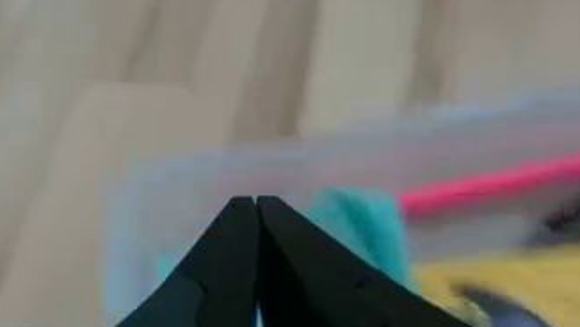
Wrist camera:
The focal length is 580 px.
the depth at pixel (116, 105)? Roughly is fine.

219 millimeters.

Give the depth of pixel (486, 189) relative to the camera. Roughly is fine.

189 millimeters.

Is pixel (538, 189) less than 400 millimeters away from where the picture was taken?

Yes.

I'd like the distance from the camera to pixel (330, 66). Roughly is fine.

220 millimeters.

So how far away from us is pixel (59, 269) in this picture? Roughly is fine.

188 millimeters.

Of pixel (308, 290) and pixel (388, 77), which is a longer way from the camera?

Pixel (388, 77).

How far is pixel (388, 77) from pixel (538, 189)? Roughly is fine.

61 millimeters.

